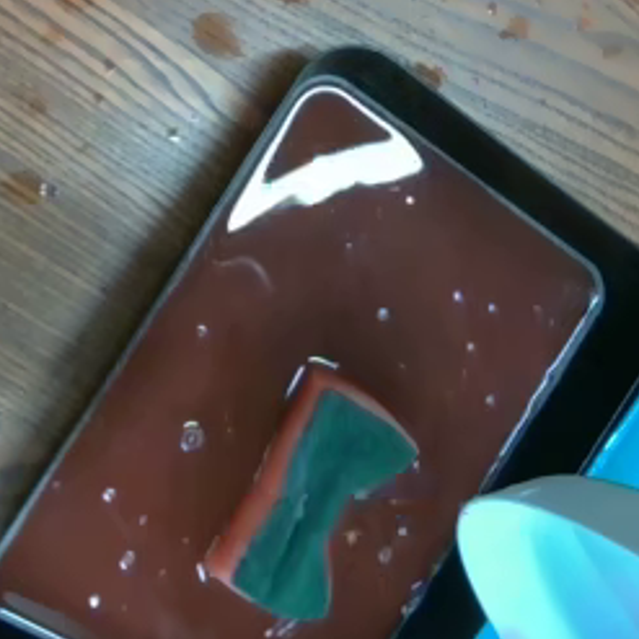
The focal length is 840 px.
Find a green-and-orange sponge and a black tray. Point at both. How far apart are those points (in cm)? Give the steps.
Green-and-orange sponge: pixel (322, 490), depth ~ 34.5 cm
Black tray: pixel (27, 570), depth ~ 33.1 cm
Difference across the image ~ 12.0 cm
Depth difference = 34.5 - 33.1 = 1.4 cm
Straight-line distance = sqrt(difference across the image**2 + depth difference**2) = sqrt(12.0**2 + 1.4**2) = 12.1 cm
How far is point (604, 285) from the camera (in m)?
0.377
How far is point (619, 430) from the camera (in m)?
0.378
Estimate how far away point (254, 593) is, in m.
0.344
